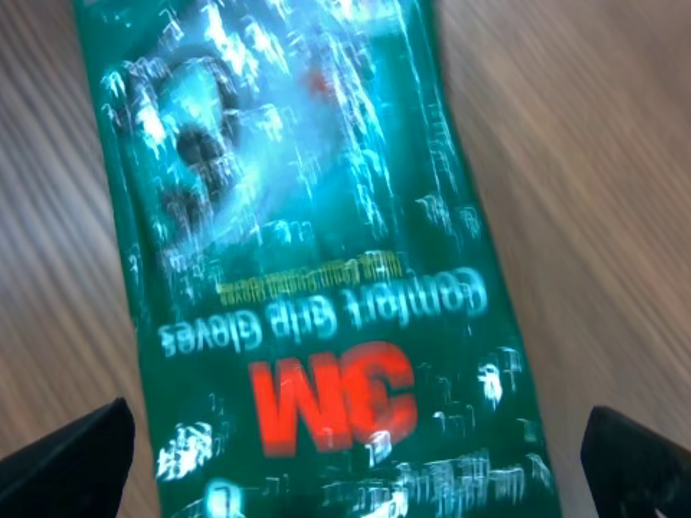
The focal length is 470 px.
the spot at pixel (220, 130) z-depth	16 cm.
camera-to-spot at pixel (285, 399) distance	16 cm.
the spot at pixel (353, 452) camera depth	16 cm.
the spot at pixel (314, 458) distance to camera	16 cm.
depth of the spot at pixel (98, 137)	19 cm.
the spot at pixel (268, 435) distance from viewpoint	16 cm.
depth of the spot at pixel (134, 387)	19 cm.
